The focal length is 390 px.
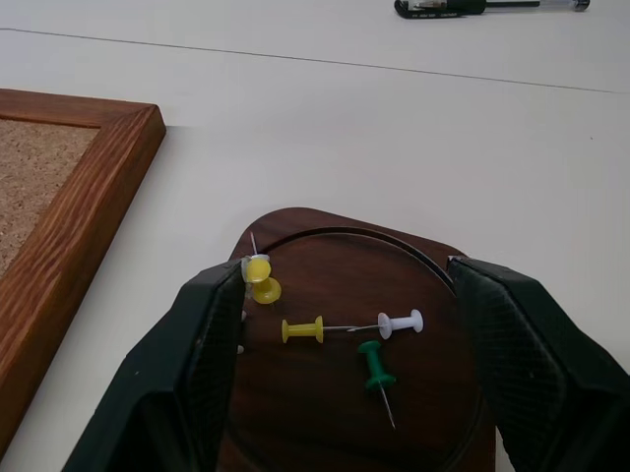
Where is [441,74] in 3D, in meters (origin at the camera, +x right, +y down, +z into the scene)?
(0.082, -0.100, 0.238)

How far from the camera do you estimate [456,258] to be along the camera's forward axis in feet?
0.366

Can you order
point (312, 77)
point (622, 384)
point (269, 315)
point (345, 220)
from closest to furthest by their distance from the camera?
1. point (622, 384)
2. point (269, 315)
3. point (345, 220)
4. point (312, 77)

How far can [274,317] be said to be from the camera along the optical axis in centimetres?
12.4

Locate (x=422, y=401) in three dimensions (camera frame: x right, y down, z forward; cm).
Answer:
(3.3, 4.8, 11.0)

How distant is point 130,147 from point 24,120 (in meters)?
0.059

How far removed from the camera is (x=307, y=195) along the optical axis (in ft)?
0.558

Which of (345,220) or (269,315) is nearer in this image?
(269,315)

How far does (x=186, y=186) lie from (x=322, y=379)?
0.102 m

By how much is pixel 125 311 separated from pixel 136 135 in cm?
7.7

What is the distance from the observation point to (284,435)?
10.5cm

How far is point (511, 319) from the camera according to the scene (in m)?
0.073

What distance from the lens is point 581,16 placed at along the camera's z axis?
0.303m

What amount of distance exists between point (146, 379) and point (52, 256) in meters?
0.093

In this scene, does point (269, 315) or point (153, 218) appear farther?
point (153, 218)

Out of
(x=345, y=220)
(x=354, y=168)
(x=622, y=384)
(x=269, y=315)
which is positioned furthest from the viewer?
(x=354, y=168)

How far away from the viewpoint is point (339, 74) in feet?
0.758

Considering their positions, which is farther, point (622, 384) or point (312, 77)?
point (312, 77)

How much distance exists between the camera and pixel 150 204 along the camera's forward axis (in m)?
0.162

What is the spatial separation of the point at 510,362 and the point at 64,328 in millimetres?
130

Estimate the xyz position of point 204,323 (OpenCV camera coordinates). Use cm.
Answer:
(-1.9, 1.6, 6.9)

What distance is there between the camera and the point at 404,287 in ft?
0.432

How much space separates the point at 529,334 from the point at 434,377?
0.053 meters
